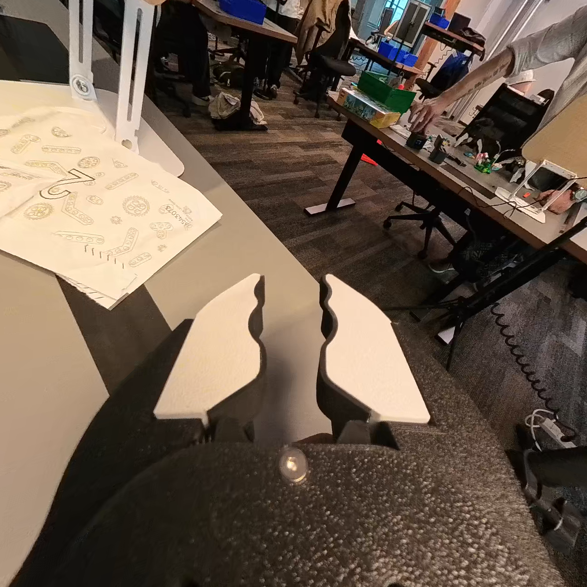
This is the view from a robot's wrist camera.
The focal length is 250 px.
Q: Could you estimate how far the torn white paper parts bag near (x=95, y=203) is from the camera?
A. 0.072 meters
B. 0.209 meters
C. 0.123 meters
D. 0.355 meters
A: B. 0.209 meters
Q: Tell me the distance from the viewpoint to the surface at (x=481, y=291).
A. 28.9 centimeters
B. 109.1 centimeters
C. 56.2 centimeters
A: B. 109.1 centimeters
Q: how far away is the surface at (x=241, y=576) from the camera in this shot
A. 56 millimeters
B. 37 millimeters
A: B. 37 millimeters
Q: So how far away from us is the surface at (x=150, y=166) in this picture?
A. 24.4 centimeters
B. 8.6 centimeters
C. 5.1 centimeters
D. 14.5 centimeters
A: A. 24.4 centimeters
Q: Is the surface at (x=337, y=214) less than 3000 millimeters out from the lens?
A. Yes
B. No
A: A. Yes
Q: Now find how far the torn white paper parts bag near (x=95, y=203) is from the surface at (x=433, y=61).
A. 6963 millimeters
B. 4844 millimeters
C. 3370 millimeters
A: A. 6963 millimeters
